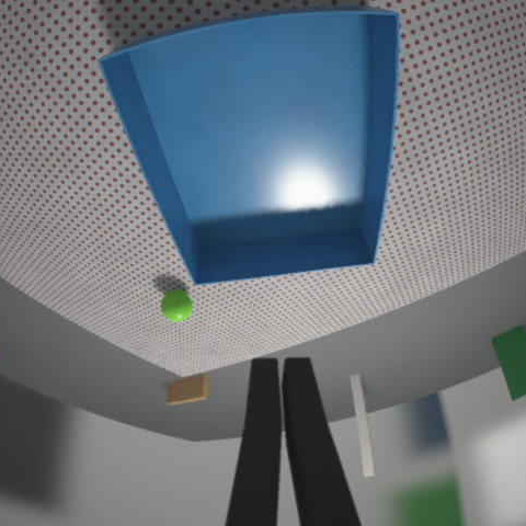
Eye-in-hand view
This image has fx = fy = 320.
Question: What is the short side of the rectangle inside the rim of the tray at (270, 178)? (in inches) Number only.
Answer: 9.2

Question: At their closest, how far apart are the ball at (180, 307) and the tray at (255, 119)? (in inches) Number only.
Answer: 3.8

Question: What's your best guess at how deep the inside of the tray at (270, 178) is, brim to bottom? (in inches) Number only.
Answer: 2.6

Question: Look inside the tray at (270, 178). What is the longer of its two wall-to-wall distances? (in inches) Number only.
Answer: 11.5

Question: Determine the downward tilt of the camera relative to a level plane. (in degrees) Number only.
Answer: 41

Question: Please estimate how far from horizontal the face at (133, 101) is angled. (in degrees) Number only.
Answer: 90

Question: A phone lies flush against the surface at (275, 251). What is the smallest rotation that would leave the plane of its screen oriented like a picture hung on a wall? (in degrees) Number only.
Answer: 0

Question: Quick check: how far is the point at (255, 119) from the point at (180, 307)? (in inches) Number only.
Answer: 12.5

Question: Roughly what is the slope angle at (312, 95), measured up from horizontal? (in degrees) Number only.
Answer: 0

